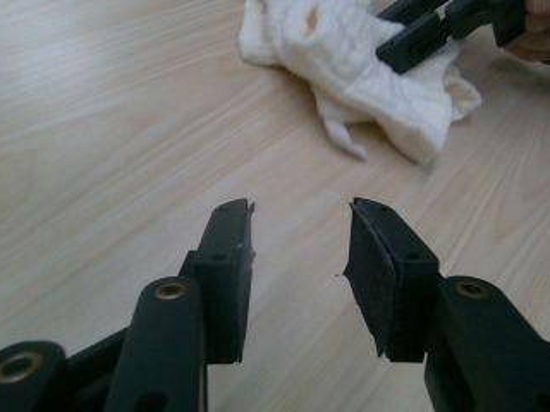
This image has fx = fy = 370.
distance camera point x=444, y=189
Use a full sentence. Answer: The range from the camera to point x=444, y=189 is 20.9 cm.
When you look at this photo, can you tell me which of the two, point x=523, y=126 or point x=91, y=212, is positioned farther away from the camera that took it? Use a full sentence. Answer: Between point x=91, y=212 and point x=523, y=126, the one that lies farther from the camera is point x=523, y=126.
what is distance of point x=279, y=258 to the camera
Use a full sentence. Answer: Along the camera's viewing axis, point x=279, y=258 is 16.5 cm out.
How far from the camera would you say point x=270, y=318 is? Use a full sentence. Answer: Measured from the camera, point x=270, y=318 is 15.0 cm away.
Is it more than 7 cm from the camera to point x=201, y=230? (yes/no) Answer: Yes
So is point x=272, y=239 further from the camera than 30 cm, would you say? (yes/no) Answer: No
